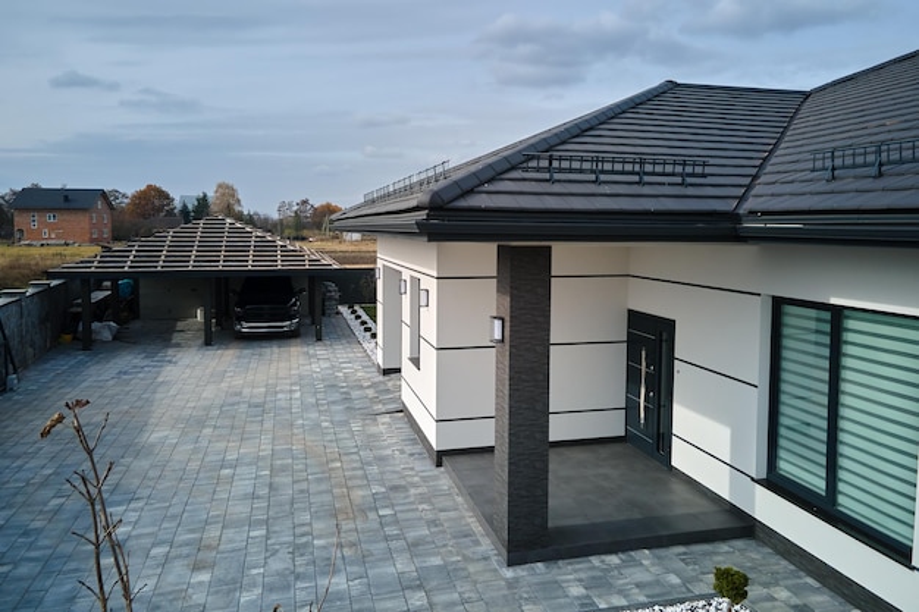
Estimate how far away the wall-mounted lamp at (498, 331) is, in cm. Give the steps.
Edges: (497, 316), (497, 344)
Actual size ≈ 25.9 cm
Apparent size = 344 - 316 = 28 px
Focal length ≈ 690 px
Distance = focal length * actual size / apparent size = 690 * 25.9 / 28 = 638.2 cm
